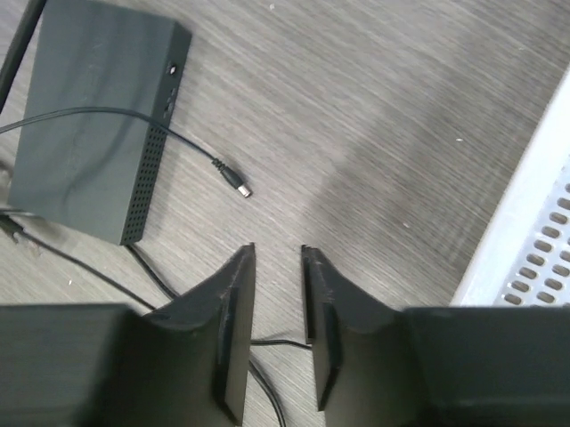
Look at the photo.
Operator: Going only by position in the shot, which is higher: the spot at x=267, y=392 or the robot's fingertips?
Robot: The robot's fingertips.
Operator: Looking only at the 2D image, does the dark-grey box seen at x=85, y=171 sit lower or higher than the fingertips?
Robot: Higher.
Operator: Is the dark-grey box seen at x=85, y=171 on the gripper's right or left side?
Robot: Left.
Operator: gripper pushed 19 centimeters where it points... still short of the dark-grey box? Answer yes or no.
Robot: No
